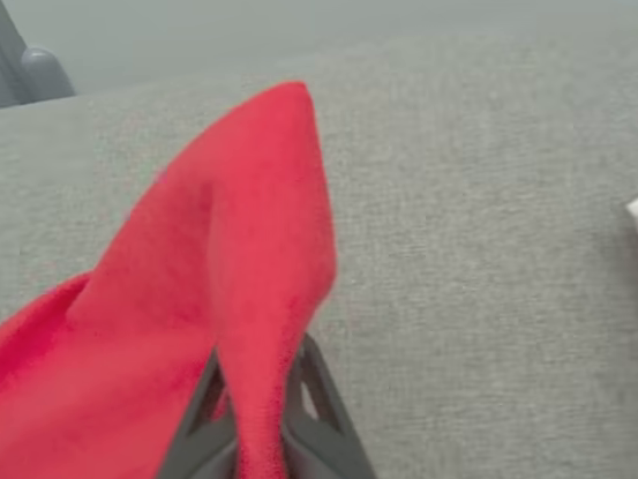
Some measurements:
depth margin pixel (563,81) over pixel (588,171) - 1.6 inches
estimated depth of pixel (432,354) - 8.2 inches
deeper object, pixel (472,373) vs pixel (569,141) - pixel (569,141)
Distance (pixel (546,174), pixel (472,373)) - 4.0 inches
pixel (569,141) → pixel (432,354) length - 4.9 inches
